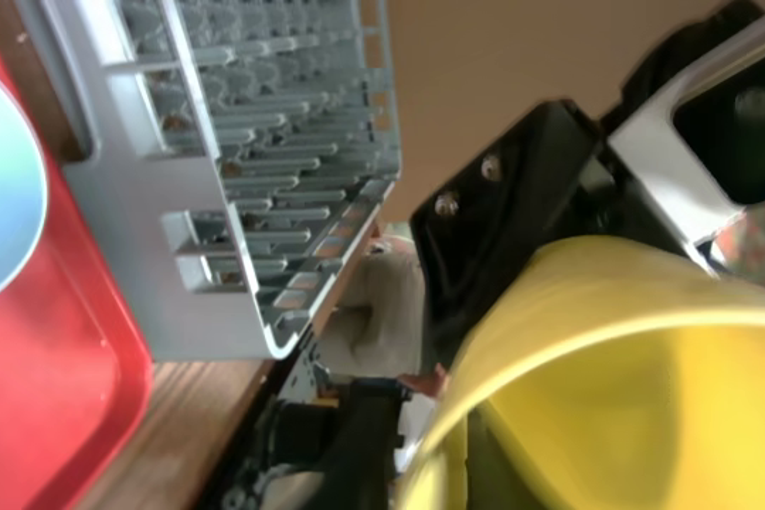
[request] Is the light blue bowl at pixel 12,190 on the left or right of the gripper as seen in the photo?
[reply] Confirmed: left.
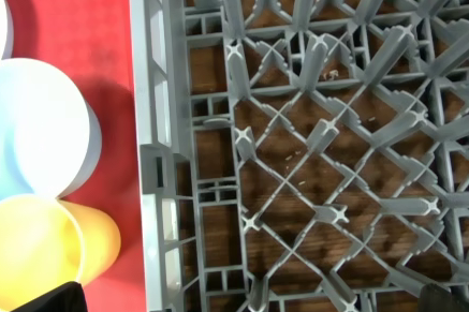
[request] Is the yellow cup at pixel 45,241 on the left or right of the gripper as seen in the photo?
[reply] Confirmed: left.
